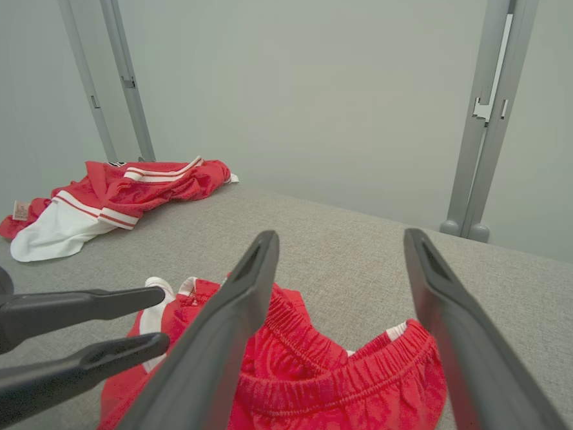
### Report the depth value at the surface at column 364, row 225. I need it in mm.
It's 414 millimetres away.

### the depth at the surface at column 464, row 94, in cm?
It's 53.3 centimetres away.

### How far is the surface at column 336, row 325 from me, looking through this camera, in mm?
Depth: 256 millimetres.

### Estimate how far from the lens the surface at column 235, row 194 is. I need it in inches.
Depth: 20.5 inches.

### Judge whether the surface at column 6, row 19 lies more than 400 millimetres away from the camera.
yes

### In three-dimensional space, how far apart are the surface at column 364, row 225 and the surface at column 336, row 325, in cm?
Somewhere around 18.6 centimetres.

